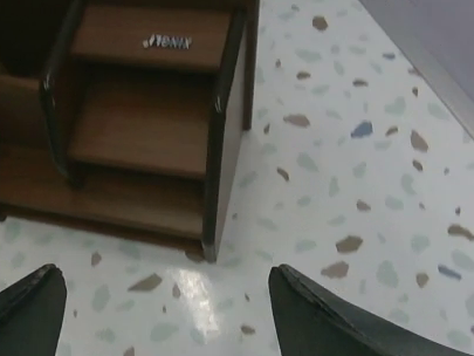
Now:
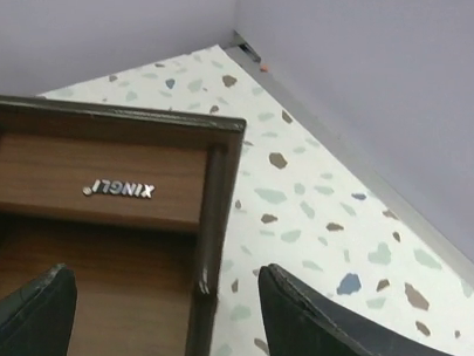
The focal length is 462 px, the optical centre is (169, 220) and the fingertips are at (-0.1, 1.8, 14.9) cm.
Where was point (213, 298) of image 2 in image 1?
[228, 120]
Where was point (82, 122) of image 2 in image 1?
out of view
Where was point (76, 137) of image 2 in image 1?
[138, 5]
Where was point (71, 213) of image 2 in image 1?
[135, 61]
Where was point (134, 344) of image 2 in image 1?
[174, 150]
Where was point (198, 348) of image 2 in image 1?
[214, 151]
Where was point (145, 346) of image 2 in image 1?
[182, 151]
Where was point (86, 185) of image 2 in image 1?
[145, 40]
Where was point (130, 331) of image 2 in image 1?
[173, 143]
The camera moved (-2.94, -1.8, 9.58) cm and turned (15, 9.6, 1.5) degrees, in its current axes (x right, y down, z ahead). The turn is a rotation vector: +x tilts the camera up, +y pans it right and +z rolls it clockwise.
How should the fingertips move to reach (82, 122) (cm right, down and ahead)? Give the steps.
Same point in image 1: out of view, so can't triangulate
Estimated depth ≈ 19.9 cm
Right of the camera = (x - centre x) · depth / focal length = (82 - 169) · 19.9 / 462 = -3.7 cm
Down from the camera = (y - centre y) · depth / focal length = (122 - 220) · 19.9 / 462 = -4.2 cm
Offset = (right, down, depth) - fingertips = (-3.7, -4.2, 19.9) - (-0.1, 1.8, 14.9) = (-3.6, -6.0, 5.0) cm
If I closed now, would that point be between the fingertips? no
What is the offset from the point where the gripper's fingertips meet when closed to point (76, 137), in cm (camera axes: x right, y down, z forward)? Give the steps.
Same point in image 1: (138, 5)
Lens distortion: small
Without the rotation = (138, 5) rotated by (-15, -9.6, -1.5) degrees = (60, 137)
Shift in x = 60 - 76 = -16 px
Pixels from centre = 60 - 169 = -109 px
Depth = (focal length · move right - pixels from centre · move ahead) / shift = (462 · (-2.94) - (-109) · 9.58) / (-16) = (-1358.28 - (-1044.22)) / (-16) = -314.06 / (-16) = 19.6 cm
Right of the camera = (x - centre x) · depth / focal length = (76 - 169) · 19.6 / 462 = -3.9 cm
Down from the camera = (y - centre y) · depth / focal length = (137 - 220) · 19.6 / 462 = -3.5 cm
Offset = (right, down, depth) - fingertips = (-3.9, -3.5, 19.6) - (-0.1, 1.8, 14.9) = (-3.8, -5.3, 4.7) cm
If I closed now, would that point be between the fingertips? no
